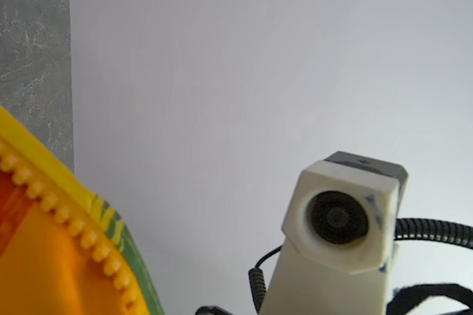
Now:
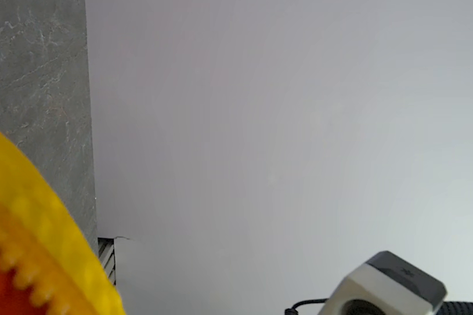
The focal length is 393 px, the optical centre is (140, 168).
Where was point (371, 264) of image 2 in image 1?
moved
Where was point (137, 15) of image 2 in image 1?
[119, 25]
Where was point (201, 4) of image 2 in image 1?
[181, 16]
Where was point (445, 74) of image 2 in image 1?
[407, 89]
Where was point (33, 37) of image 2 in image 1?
[19, 36]
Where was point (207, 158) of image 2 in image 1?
[185, 166]
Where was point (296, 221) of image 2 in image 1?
[270, 229]
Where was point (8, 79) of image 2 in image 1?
out of view
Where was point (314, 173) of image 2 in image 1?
[288, 181]
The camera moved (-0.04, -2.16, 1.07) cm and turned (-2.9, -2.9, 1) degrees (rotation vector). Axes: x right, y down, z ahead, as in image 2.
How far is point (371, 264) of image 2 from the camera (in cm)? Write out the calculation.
Same point in image 1: it moved, so can't triangulate
Estimated depth: about 14.5 cm
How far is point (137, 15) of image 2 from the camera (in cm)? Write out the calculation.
Same point in image 1: (119, 25)
Lens distortion: small, but non-square pixels can throw off triangulation
Estimated depth: about 52.8 cm
